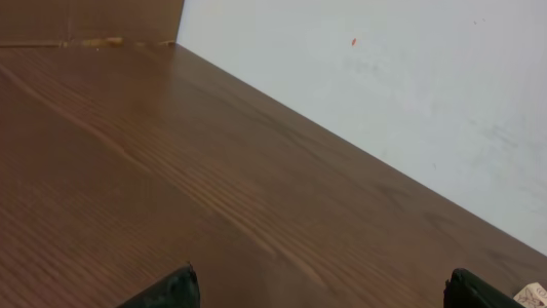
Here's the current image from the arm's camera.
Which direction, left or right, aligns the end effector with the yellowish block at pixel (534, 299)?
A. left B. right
B
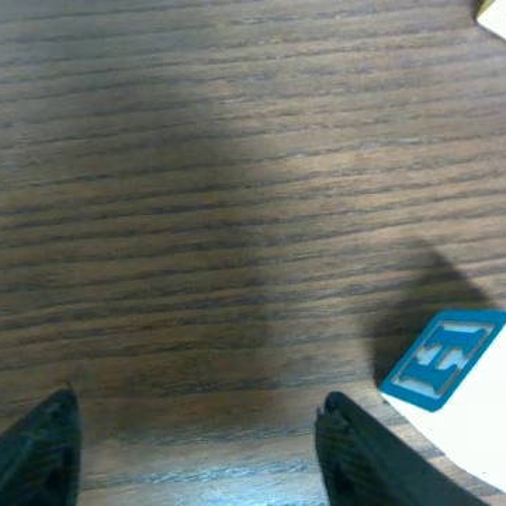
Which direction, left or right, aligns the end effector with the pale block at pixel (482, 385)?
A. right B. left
A
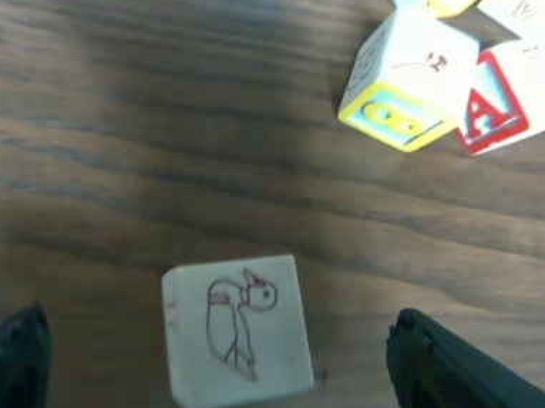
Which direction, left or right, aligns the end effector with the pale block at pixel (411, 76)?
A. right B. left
A
